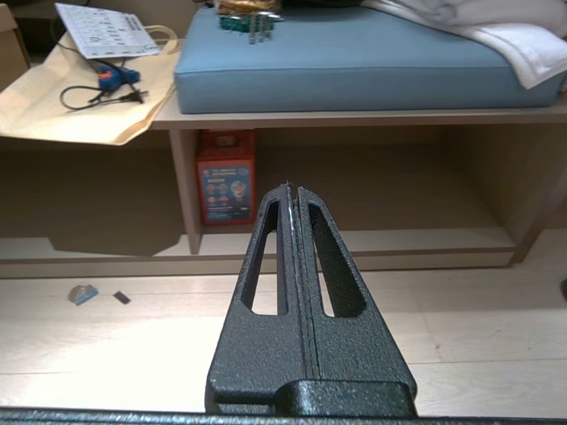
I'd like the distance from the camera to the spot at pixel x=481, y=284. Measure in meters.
0.969 meters
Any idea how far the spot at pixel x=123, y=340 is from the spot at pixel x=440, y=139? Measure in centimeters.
112.9 centimeters
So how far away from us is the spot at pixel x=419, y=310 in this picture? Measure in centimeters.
90.7 centimeters
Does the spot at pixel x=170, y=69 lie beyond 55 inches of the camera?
no
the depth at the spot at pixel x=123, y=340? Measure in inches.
31.8 inches
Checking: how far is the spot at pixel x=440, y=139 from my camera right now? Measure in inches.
51.6 inches
